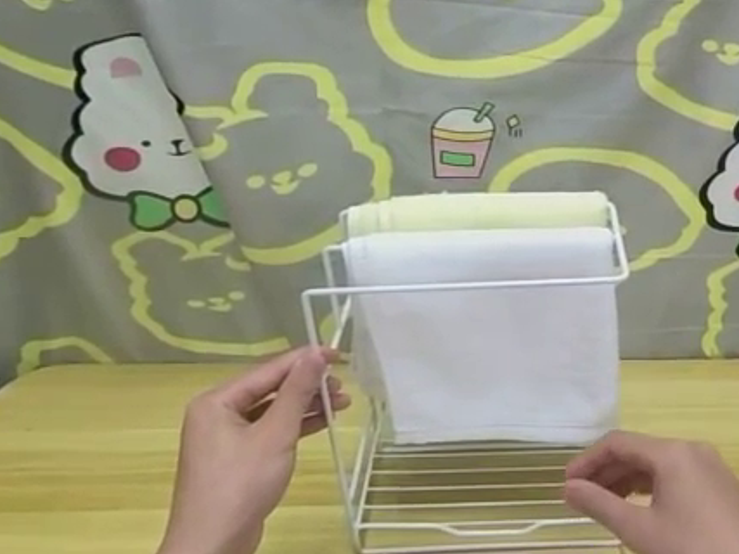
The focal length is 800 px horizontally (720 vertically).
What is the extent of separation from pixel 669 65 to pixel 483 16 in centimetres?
16.4

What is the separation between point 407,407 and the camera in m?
0.591

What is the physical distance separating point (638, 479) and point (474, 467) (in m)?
0.201

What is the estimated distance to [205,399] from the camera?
1.668 feet

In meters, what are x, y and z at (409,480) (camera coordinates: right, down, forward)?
(0.035, 0.182, 0.689)

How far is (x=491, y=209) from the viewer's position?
54.9 cm

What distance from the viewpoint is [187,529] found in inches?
18.12

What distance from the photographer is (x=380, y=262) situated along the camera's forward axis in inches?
20.82

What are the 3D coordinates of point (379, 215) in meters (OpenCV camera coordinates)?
(0.007, -0.047, 0.573)

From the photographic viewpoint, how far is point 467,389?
56.8 cm

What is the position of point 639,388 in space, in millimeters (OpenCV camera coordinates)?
(263, 126, 776)

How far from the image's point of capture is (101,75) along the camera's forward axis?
0.707 metres

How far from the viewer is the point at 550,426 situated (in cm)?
57.3

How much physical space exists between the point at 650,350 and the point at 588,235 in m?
0.336

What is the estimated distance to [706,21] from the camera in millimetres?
614
